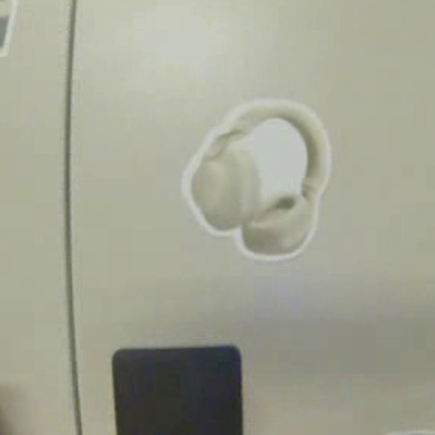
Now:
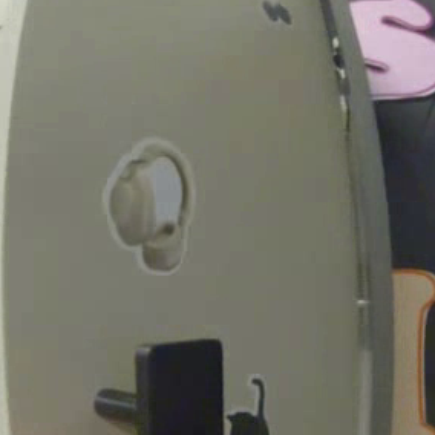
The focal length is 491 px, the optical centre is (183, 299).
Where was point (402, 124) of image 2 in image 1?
out of view
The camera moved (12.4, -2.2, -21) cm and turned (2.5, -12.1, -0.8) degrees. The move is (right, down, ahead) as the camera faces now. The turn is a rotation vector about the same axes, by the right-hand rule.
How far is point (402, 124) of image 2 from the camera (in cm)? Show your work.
Same point in image 1: out of view, so can't triangulate
Depth ≈ 61.2 cm
